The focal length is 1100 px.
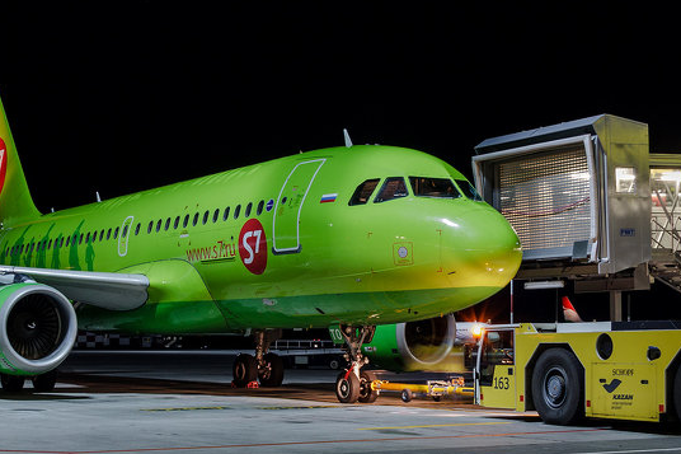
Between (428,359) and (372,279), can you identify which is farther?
(428,359)

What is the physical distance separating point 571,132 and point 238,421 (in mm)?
10232

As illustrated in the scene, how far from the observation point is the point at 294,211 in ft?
57.4

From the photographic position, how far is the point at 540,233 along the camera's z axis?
2272 cm

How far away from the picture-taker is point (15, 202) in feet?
96.1

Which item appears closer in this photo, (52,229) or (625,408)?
(625,408)

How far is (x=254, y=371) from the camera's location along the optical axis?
2252 centimetres

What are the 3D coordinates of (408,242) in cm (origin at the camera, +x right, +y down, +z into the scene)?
(97, 22, 1589)

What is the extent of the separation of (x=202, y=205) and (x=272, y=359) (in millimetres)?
3875

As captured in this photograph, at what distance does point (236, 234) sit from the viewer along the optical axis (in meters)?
18.5

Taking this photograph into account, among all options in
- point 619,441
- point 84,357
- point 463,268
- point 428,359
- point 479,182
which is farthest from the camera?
point 84,357

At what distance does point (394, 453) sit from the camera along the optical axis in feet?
35.9

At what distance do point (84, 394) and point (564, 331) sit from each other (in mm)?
9787

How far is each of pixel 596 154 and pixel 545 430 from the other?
28.1 ft

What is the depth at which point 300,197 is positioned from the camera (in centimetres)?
1754

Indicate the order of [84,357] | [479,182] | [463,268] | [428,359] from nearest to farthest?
1. [463,268]
2. [428,359]
3. [479,182]
4. [84,357]

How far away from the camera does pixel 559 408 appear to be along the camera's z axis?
14.6m

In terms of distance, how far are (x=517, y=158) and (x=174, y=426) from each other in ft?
38.8

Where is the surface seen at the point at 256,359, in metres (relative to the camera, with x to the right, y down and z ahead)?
(-1.73, 2.70, 22.21)

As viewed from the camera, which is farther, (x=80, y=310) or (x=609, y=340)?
(x=80, y=310)

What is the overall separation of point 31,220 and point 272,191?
12246 millimetres

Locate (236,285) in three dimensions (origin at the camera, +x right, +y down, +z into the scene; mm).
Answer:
(-1786, 1005, 18722)

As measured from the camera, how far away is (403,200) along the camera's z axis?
16298mm
